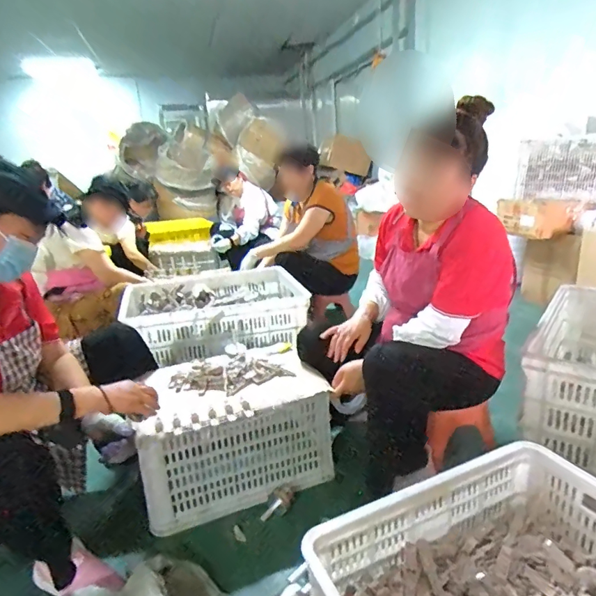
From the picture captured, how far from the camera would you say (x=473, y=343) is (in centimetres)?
117.7

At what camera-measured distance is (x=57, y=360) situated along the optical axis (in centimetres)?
118.0

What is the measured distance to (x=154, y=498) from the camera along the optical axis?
3.572 feet

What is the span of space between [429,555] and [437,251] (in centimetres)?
69.5

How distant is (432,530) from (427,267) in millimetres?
630

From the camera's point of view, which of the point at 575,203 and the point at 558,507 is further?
the point at 575,203

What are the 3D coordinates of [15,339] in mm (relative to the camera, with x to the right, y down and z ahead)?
(-675, 99, 1045)

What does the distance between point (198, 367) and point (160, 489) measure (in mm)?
374

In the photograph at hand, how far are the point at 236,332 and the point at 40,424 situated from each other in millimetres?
835

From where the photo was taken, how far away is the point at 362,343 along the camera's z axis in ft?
4.193

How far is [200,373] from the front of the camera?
1.314 m

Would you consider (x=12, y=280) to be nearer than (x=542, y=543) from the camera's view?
No

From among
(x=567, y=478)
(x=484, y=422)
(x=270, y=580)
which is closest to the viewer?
(x=567, y=478)

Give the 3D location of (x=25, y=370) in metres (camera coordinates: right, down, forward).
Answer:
(-0.663, 0.176, 1.063)

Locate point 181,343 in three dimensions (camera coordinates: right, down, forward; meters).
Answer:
(-0.428, 0.168, 1.603)

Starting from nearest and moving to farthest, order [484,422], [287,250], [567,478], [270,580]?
[567,478] < [270,580] < [484,422] < [287,250]

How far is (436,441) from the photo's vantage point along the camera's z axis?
125.5cm

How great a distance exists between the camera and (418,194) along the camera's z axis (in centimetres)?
117.2

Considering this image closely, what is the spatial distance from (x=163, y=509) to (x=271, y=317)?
30.65 inches

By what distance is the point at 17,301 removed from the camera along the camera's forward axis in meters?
1.097

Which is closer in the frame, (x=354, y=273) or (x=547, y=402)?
(x=547, y=402)

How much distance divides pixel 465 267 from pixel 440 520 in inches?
23.66

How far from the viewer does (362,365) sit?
119.5 centimetres
